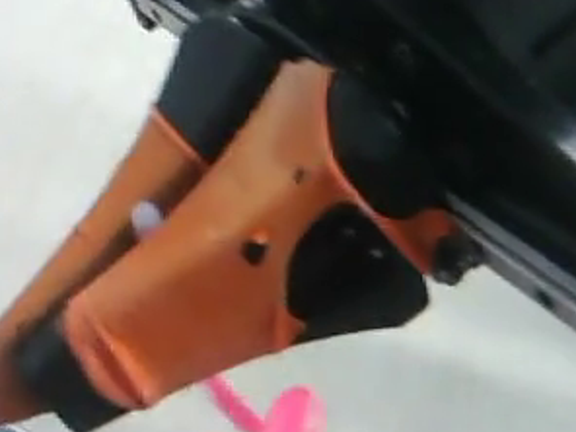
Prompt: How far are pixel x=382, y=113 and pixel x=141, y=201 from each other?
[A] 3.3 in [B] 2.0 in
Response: [B] 2.0 in

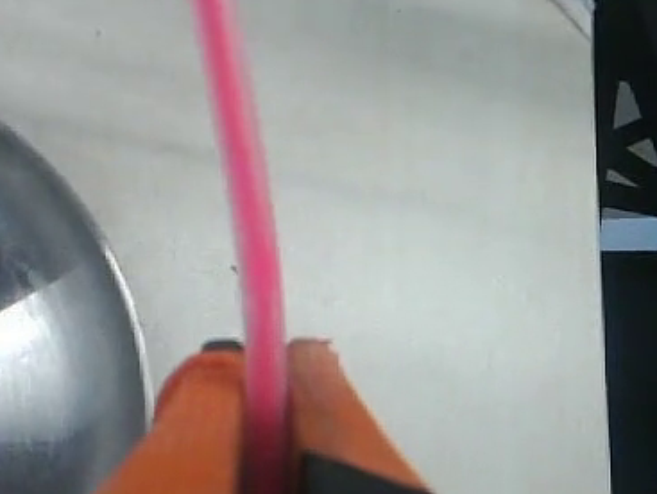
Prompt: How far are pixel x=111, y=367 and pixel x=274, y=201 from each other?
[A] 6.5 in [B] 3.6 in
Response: [B] 3.6 in

